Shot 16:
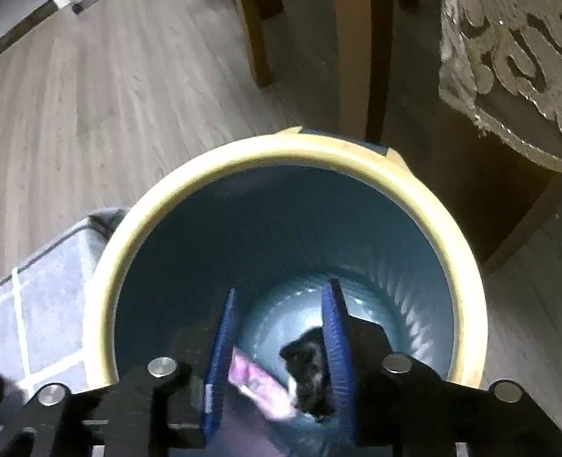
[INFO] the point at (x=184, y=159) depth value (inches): 24.5
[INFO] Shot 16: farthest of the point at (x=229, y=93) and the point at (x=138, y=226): point at (x=229, y=93)
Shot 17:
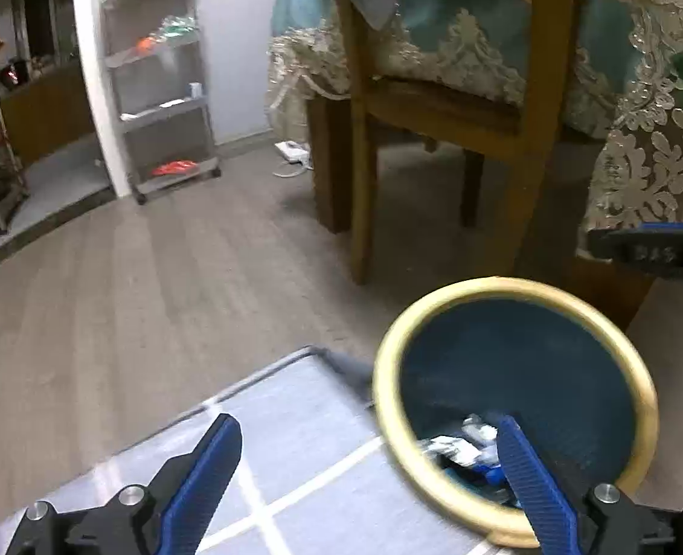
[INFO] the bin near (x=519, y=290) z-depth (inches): 14.1
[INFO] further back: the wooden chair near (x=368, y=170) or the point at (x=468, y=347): wooden chair near (x=368, y=170)
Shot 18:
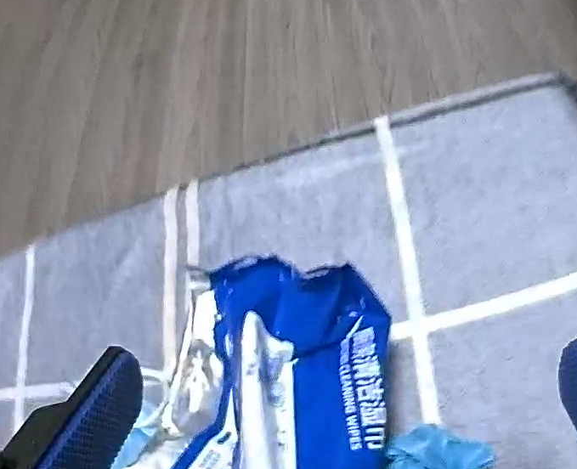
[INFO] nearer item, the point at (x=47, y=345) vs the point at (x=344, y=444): point at (x=344, y=444)
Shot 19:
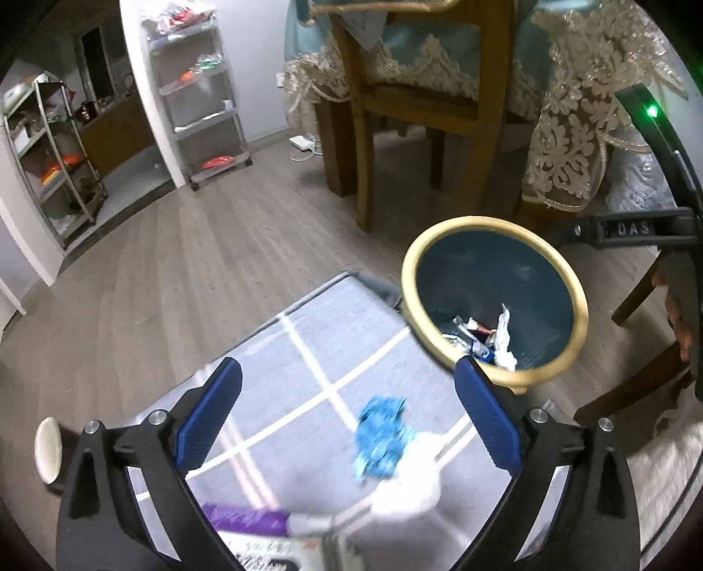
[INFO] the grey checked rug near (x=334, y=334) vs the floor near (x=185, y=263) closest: grey checked rug
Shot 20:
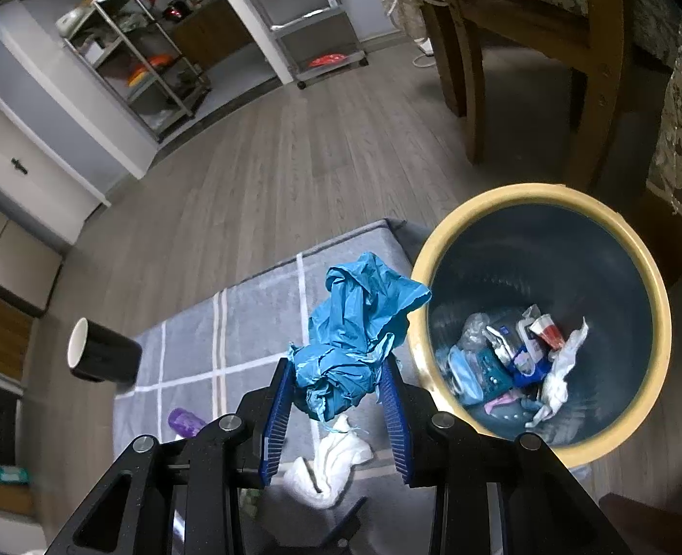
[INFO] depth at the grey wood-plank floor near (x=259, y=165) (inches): 37.6
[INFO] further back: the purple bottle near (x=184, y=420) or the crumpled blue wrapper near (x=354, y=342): purple bottle
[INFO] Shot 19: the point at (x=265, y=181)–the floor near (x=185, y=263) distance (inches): 20.5
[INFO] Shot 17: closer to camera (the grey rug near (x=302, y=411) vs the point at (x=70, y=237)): grey rug near (x=302, y=411)
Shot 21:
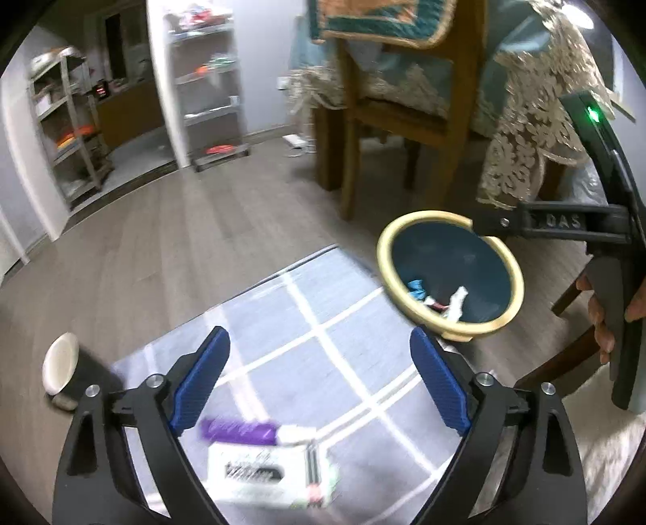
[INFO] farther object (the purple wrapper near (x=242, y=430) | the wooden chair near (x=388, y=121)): wooden chair
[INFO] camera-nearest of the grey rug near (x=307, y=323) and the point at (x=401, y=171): grey rug near (x=307, y=323)
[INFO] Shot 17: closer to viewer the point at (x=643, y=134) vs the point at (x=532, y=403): point at (x=643, y=134)
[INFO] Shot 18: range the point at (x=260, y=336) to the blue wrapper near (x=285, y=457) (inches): 2.0
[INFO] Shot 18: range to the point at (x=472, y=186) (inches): 9.9
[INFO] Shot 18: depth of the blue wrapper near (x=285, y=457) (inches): 6.5
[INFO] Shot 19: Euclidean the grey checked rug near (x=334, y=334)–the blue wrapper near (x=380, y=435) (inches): 5.3
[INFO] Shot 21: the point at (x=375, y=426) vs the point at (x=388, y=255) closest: point at (x=375, y=426)
